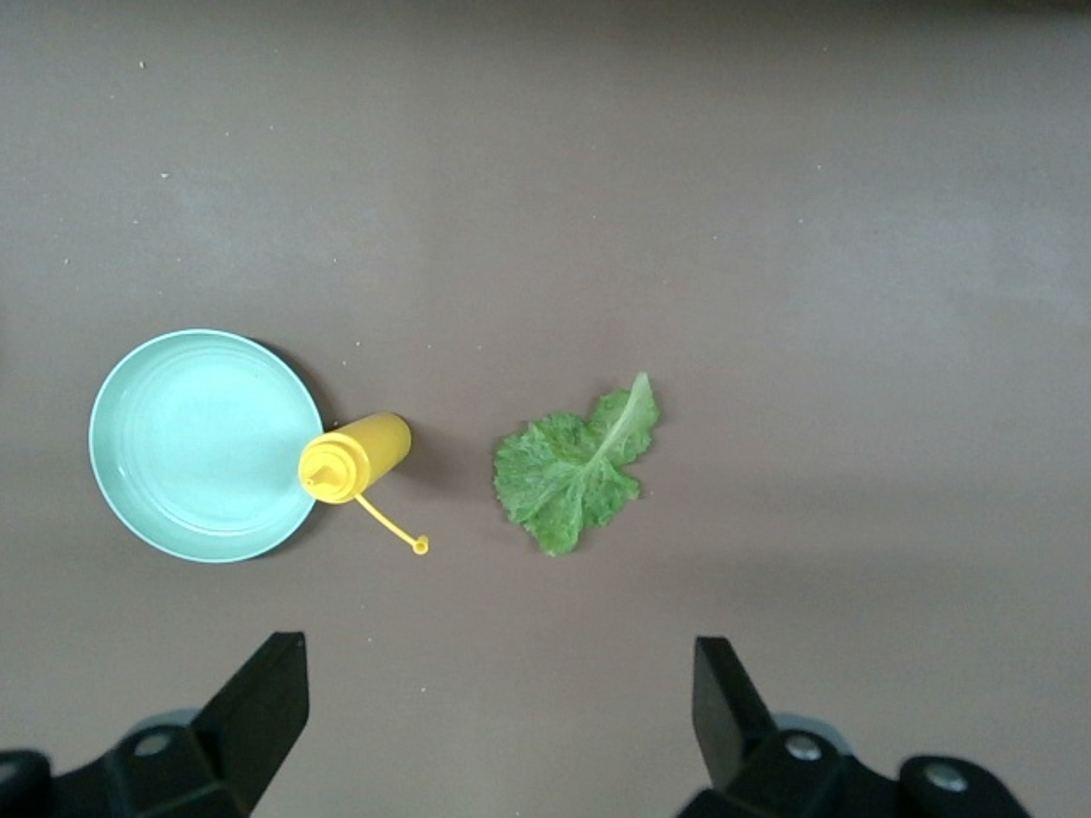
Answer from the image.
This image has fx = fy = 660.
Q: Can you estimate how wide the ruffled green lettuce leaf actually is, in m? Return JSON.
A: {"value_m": 0.139}
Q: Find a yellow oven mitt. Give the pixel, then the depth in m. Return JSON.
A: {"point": null, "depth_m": null}
